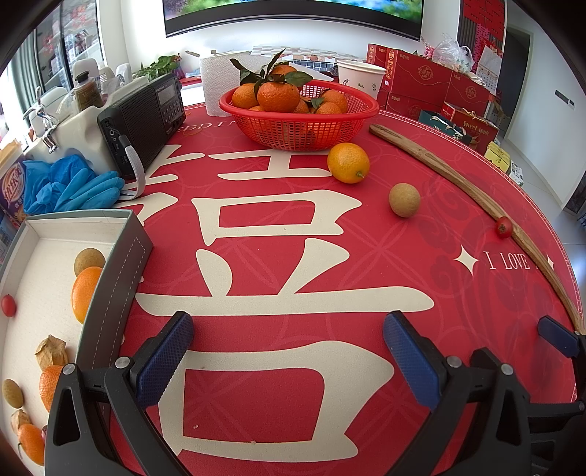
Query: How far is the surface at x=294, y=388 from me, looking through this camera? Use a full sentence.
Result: The surface at x=294, y=388 is at a depth of 9.2 centimetres.
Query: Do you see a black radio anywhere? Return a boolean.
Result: true
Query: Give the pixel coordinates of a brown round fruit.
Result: x=404, y=200
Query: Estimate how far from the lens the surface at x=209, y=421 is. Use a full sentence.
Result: From the look of it, the surface at x=209, y=421 is 8.0 centimetres from the camera.
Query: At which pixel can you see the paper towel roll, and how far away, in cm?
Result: x=216, y=84, 23.8 centimetres
